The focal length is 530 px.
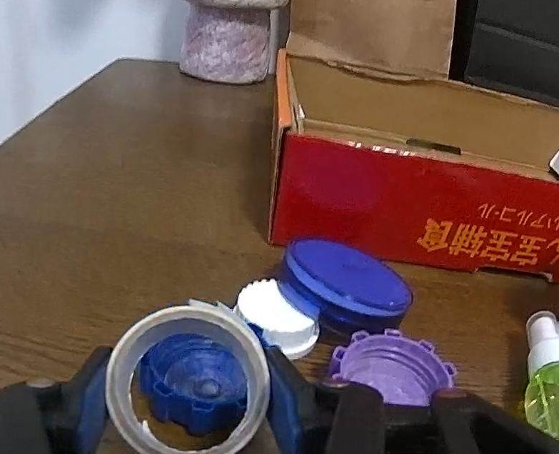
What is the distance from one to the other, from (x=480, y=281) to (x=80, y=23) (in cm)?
63.3

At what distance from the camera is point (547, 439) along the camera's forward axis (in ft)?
0.261

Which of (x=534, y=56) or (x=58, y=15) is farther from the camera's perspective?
(x=58, y=15)

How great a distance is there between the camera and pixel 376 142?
1.634 ft

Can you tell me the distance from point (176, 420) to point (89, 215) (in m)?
0.181

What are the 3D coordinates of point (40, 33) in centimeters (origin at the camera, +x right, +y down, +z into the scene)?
(-34.0, -28.7, 68.5)

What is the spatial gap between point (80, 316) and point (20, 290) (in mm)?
38

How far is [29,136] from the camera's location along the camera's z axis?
0.399 meters

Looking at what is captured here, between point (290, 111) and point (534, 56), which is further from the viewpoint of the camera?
point (534, 56)

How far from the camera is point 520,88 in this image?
1.919 feet

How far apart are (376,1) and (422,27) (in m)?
0.063

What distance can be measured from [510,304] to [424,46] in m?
0.409

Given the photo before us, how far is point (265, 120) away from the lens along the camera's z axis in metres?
0.503

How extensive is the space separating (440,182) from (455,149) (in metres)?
0.250

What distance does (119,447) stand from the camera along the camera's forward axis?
0.569ft

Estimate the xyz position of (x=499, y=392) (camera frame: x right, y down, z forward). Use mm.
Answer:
(106, 77, 228)

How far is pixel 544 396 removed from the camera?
0.198 metres

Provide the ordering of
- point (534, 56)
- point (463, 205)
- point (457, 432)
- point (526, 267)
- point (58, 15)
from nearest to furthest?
1. point (457, 432)
2. point (463, 205)
3. point (526, 267)
4. point (534, 56)
5. point (58, 15)

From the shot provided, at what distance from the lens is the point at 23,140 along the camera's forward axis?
1.289 ft

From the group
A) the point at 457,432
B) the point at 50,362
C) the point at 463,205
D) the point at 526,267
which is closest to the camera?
the point at 457,432

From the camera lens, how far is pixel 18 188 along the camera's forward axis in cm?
32.3

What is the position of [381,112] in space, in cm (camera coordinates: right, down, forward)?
(9.9, -10.8, 49.6)
